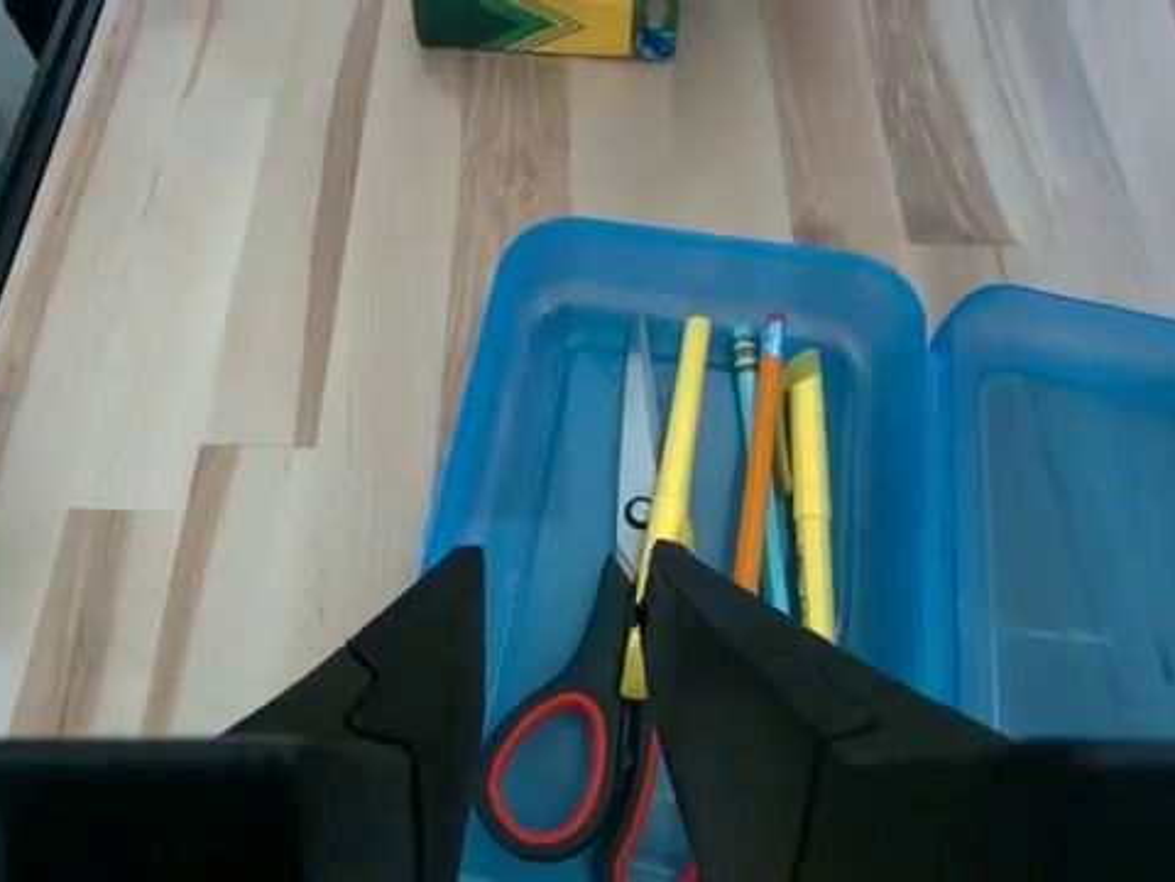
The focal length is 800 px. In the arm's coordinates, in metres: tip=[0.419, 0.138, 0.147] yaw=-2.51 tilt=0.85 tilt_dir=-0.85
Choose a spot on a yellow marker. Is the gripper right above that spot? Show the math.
Yellow marker: at (671, 481)
Going straight down, the gripper lands at: (573, 733)
Error right in the image ≈ 0.035 m
Error up in the image ≈ 0.075 m
Image right, in the arm's axes = (cos(yaw), sin(yaw)) = (cos(-2.51), sin(-2.51)) = (-0.807, -0.590)
Image up, in the arm's axes = (-sin(yaw), cos(yaw)) = (0.590, -0.807)
Move = error right × image right + error up × image up = 0.035 × (-0.807, -0.590) + 0.075 × (0.590, -0.807) = (0.016, -0.081) m
Target = tip + move = (0.419, 0.138) + (0.016, -0.081) = (0.435, 0.057) m
Distance to move = √(0.016² + (-0.081)²) = 0.083 m
Lined up (within 0.02 m)? 0.083 ≥ 0.02, so no
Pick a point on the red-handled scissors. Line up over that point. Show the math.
Red-handled scissors: at (581, 694)
Going straight down, the gripper lands at: (573, 733)
Error right in the image ≈ 0.003 m
Error up in the image ≈ 0.010 m
Image right, in the arm's axes = (cos(yaw), sin(yaw)) = (cos(-2.51), sin(-2.51)) = (-0.807, -0.590)
Image up, in the arm's axes = (-sin(yaw), cos(yaw)) = (0.590, -0.807)
Move = error right × image right + error up × image up = 0.003 × (-0.807, -0.590) + 0.010 × (0.590, -0.807) = (0.003, -0.010) m
Target = tip + move = (0.419, 0.138) + (0.003, -0.010) = (0.422, 0.128) m
Distance to move = √(0.003² + (-0.010)²) = 0.010 m
Already lined up (within 0.02 m)? 0.010 < 0.02, so yes
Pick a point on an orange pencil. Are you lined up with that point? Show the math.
Orange pencil: at (769, 366)
Going straight down, the gripper lands at: (573, 733)
Error right in the image ≈ 0.073 m
Error up in the image ≈ 0.119 m
Image right, in the arm's axes = (cos(yaw), sin(yaw)) = (cos(-2.51), sin(-2.51)) = (-0.807, -0.590)
Image up, in the arm's axes = (-sin(yaw), cos(yaw)) = (0.590, -0.807)
Move = error right × image right + error up × image up = 0.073 × (-0.807, -0.590) + 0.119 × (0.590, -0.807) = (0.011, -0.139) m
Target = tip + move = (0.419, 0.138) + (0.011, -0.139) = (0.430, -0.001) m
Distance to move = √(0.011² + (-0.139)²) = 0.139 m
Lined up (within 0.02 m)? 0.139 ≥ 0.02, so no
